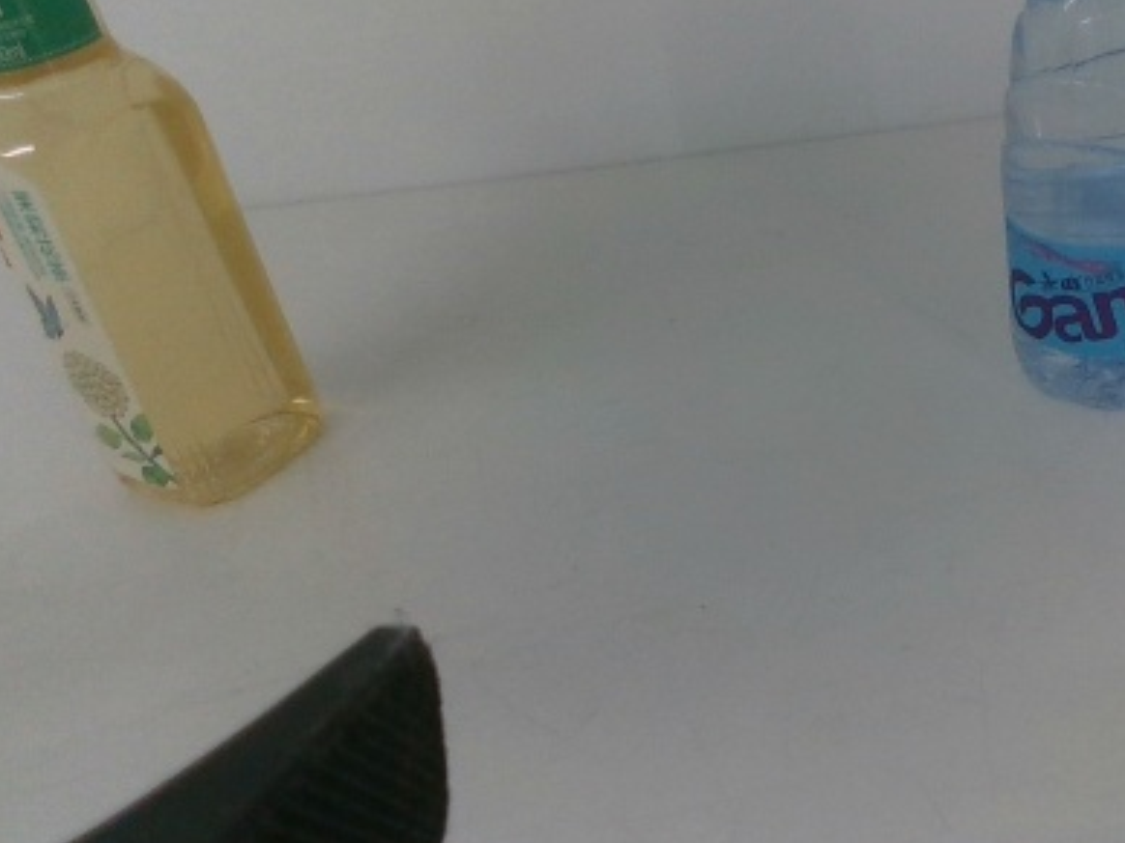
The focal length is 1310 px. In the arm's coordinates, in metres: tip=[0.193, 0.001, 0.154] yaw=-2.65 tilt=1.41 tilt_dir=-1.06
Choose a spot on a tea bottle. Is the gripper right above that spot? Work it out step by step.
Tea bottle: at (114, 265)
Where the gripper would land: below the image
Gap right in the image ≈ -0.206 m
Gap up in the image ≈ 0.264 m
Image right, in the arm's axes = (cos(yaw), sin(yaw)) = (cos(-2.65), sin(-2.65)) = (-0.882, -0.472)
Image up, in the arm's axes = (-sin(yaw), cos(yaw)) = (0.472, -0.882)
Move = gap right × image right + gap up × image up = -0.206 × (-0.882, -0.472) + 0.264 × (0.472, -0.882) = (0.306, -0.136) m
Target = tip + move = (0.193, 0.001) + (0.306, -0.136) = (0.499, -0.135) m
Length of the move = √(0.306² + (-0.136)²) = 0.335 m
Lined up (within 0.02 m)? 0.335 ≥ 0.02, so no
